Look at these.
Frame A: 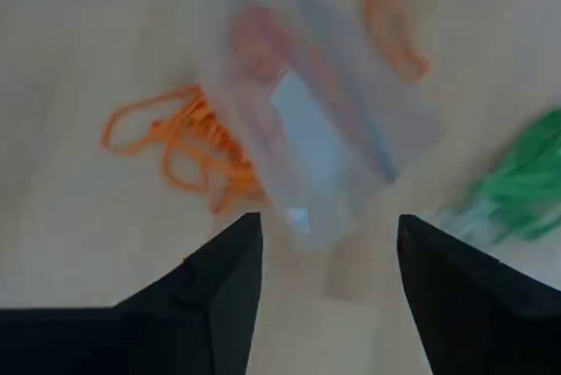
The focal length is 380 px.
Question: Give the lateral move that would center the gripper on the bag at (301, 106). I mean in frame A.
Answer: Estimate: 0.2 inches left.

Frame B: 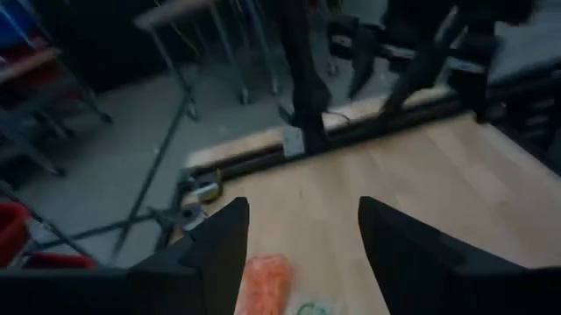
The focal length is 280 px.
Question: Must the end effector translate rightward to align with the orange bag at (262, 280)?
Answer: no

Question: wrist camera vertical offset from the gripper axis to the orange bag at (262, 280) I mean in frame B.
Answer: Target offset 10.7 inches down.

